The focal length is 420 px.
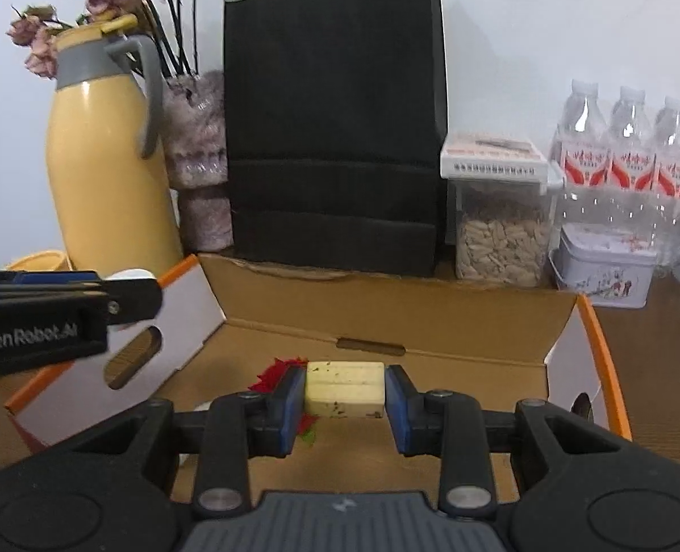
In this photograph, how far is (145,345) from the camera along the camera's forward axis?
30.3 centimetres

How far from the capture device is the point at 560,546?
4.2 cm

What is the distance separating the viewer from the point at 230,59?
1.426ft

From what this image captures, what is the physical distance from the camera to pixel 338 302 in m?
0.34

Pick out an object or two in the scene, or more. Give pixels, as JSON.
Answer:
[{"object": "red flower", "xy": [280, 372]}, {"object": "pale yellow block", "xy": [345, 388]}]

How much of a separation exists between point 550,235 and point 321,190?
9.89 inches

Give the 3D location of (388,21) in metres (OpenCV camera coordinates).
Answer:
(0.046, -0.246, 0.356)

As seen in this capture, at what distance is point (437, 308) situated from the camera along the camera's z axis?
0.32m

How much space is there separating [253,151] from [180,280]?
7.88 inches

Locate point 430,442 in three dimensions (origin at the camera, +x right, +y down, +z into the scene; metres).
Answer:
(0.021, 0.040, 0.094)

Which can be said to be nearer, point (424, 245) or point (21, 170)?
point (424, 245)

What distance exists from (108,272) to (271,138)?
0.768 feet

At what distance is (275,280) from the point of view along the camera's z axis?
1.159ft

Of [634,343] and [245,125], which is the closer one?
[634,343]

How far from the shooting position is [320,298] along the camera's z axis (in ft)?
1.14

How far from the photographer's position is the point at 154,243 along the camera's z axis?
428mm

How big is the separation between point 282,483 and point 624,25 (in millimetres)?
575

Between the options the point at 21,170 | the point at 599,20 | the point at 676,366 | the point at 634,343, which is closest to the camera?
the point at 676,366
